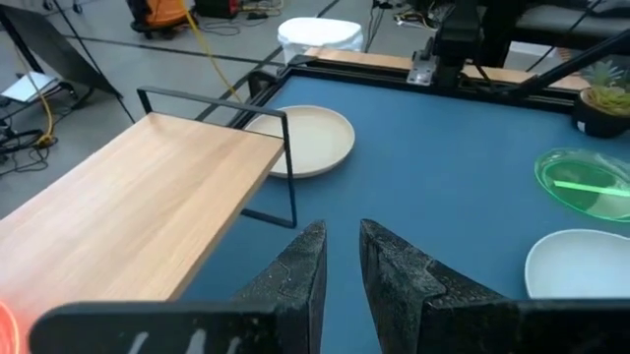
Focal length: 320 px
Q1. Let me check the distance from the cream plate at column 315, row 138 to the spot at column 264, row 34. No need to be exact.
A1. 351 centimeters

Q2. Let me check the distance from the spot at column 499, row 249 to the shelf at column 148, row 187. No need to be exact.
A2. 42 centimeters

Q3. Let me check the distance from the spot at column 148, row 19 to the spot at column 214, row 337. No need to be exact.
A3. 438 centimeters

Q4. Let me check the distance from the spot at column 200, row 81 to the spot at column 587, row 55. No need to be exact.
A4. 286 centimeters

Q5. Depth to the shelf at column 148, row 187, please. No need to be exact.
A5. 31 centimeters

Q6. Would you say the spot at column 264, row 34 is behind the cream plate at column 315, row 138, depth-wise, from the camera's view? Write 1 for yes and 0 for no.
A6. 1

